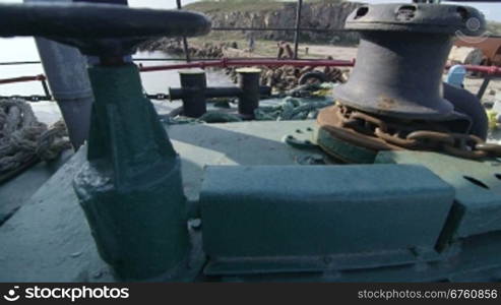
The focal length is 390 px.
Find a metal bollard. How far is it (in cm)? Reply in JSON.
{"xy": [201, 92], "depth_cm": 256.8}
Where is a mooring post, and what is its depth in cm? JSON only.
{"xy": [249, 92], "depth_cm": 272.6}
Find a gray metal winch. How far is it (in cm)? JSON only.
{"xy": [405, 58], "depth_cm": 148.8}
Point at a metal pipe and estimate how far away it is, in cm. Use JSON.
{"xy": [254, 62], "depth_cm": 322.8}
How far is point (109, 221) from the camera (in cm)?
116.8
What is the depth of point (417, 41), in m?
1.454
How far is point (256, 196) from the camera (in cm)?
121.4
